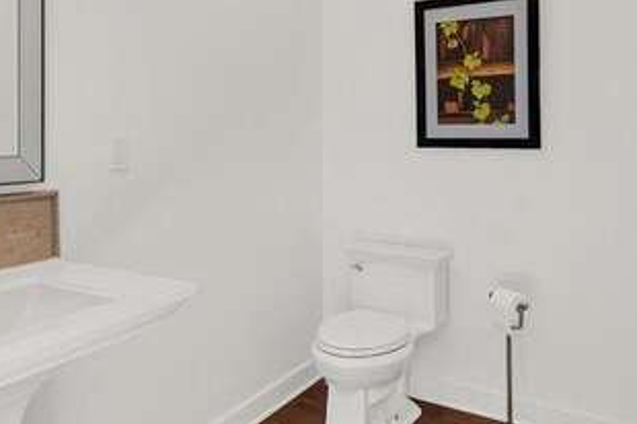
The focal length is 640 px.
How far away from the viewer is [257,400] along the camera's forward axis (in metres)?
2.73

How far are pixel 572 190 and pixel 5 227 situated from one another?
2.07m

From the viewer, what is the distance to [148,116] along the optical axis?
6.75ft

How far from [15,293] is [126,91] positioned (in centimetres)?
73

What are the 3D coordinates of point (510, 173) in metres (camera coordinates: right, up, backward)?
(0.79, 0.17, -2.71)

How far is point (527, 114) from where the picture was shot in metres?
2.62

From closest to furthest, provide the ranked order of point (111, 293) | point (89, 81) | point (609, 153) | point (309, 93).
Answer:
point (111, 293) < point (89, 81) < point (609, 153) < point (309, 93)

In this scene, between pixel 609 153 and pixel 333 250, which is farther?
pixel 333 250

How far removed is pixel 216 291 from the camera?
246cm

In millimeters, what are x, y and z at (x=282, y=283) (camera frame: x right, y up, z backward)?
(-168, -307, -2884)

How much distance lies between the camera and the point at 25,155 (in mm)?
1646

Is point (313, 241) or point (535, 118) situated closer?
point (535, 118)

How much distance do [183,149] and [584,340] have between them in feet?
5.70

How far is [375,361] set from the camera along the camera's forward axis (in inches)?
93.9

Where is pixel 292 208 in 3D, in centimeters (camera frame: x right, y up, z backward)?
(-12, 2, -292)

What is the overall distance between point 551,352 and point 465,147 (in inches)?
35.3

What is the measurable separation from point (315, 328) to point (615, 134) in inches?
62.3

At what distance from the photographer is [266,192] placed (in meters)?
2.72

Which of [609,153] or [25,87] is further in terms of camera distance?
[609,153]

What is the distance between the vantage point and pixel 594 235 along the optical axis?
259 centimetres

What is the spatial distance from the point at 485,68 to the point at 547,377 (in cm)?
128

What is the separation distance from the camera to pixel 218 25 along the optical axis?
2361 millimetres

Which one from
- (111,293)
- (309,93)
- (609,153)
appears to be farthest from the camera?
(309,93)
